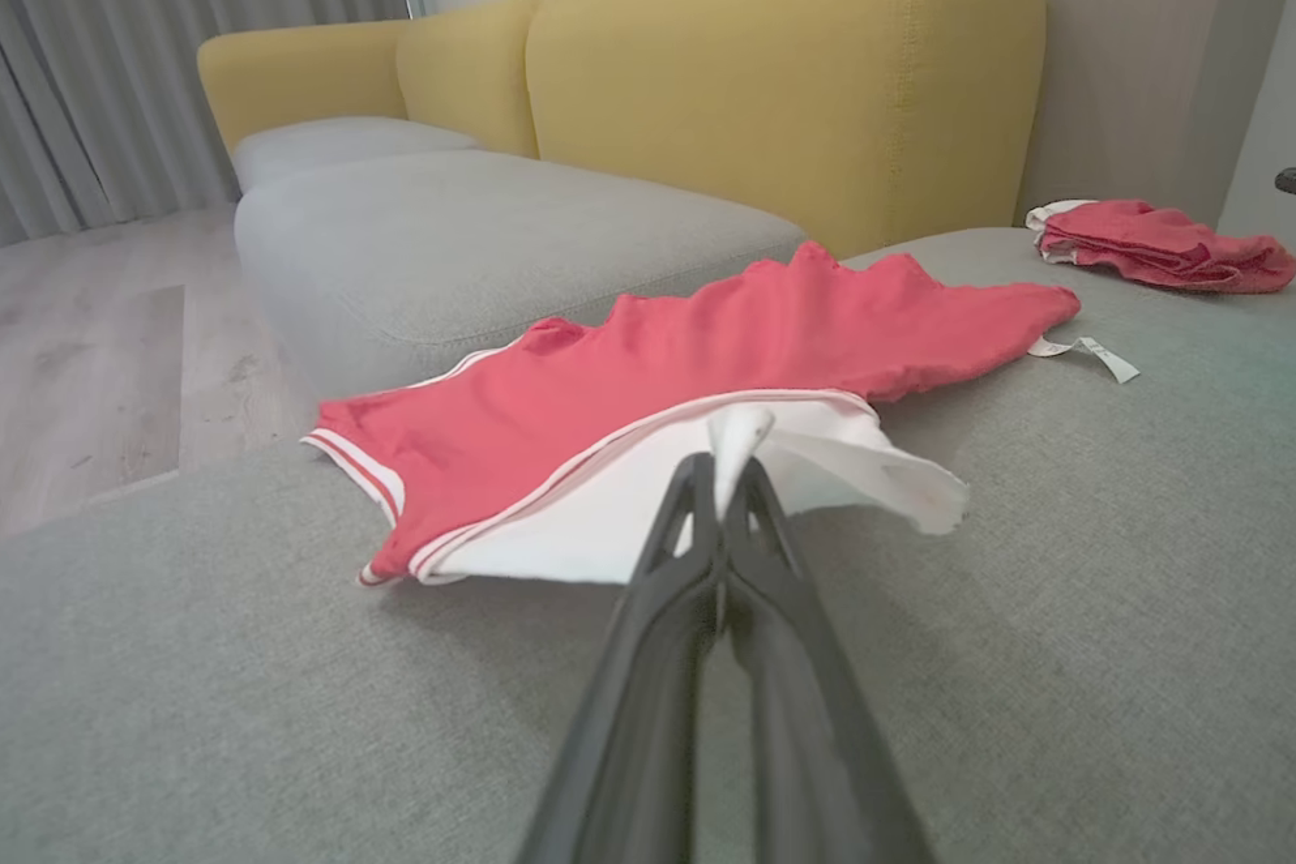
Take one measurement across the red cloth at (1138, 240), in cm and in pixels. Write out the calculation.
Physical span ≈ 19.2 cm
Edge pixels: (1047, 219), (1292, 278)
Span in pixels = √((1292 - 1047)² + (278 - 219)²) = 252 px
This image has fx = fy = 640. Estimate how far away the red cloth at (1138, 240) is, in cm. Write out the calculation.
Depth = focal length × physical span / span in pixels = 640 × 19.2 / 252 = 48.8 cm
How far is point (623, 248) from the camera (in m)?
0.705
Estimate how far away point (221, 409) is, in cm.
116.3
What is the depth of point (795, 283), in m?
0.437
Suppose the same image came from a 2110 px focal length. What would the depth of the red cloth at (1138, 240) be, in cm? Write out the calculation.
Depth = focal length × physical span / span in pixels = 2110 × 19.2 / 252 = 160.8 cm
